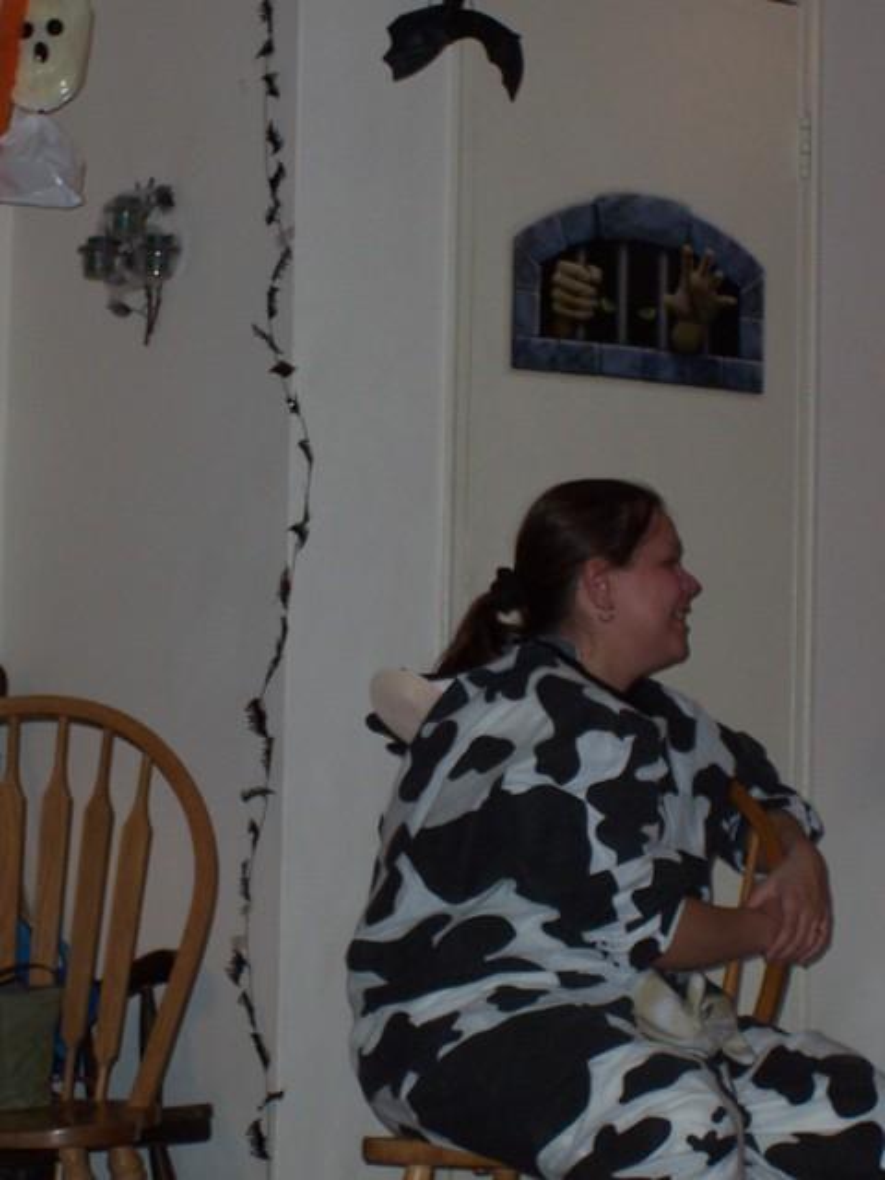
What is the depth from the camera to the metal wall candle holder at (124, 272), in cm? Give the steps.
Edges: (154, 180), (109, 311)
Actual span parallel to the image plane: about 19.3 cm
Span in the image = sqrt((154 - 109)^2 + (311 - 180)^2) = 139 px
Focal length: about 3800 px
Distance = focal length * actual span / span in the image = 3800 * 19.3 / 139 = 527.6 cm
